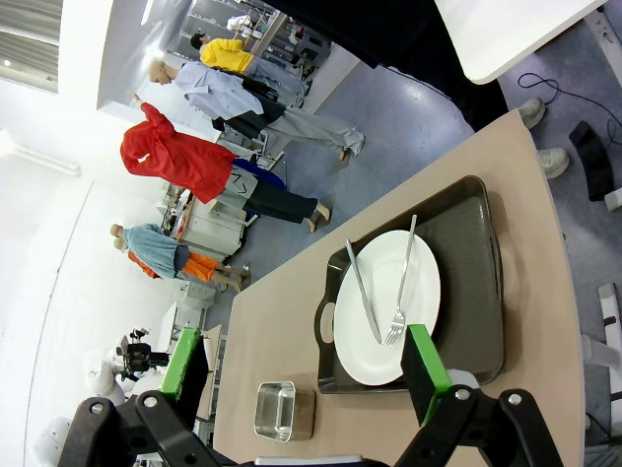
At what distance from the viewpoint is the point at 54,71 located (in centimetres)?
355.5

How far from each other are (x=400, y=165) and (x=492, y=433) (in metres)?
2.156

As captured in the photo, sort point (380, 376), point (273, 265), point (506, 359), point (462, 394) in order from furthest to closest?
point (273, 265), point (380, 376), point (506, 359), point (462, 394)

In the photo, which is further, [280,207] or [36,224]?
[36,224]

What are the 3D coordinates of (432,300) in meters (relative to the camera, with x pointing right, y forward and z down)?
(0.169, 0.473, 0.092)

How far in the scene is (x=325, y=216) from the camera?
108.36 inches

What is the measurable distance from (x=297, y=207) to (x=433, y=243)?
7.319 feet

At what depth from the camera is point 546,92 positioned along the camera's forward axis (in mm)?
1291

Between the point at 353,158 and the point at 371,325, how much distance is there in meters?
2.256

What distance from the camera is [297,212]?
2.747 meters

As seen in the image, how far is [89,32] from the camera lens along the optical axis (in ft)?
8.966

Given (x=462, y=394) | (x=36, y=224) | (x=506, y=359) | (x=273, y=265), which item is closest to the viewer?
(x=462, y=394)

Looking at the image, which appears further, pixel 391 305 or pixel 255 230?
pixel 255 230

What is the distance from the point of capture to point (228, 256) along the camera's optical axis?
4.797 meters

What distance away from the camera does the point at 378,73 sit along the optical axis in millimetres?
2794

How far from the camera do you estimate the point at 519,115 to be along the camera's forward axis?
451 mm

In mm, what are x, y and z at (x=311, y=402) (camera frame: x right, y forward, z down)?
(0, 659, 336)

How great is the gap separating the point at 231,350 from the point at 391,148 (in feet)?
5.452

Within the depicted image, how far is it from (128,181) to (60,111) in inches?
61.11

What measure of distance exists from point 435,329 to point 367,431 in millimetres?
209

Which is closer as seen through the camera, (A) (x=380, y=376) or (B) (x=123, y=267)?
(A) (x=380, y=376)

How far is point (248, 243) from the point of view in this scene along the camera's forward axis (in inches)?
173.75

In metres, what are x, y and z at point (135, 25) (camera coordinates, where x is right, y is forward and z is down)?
(-1.948, 3.169, -2.329)
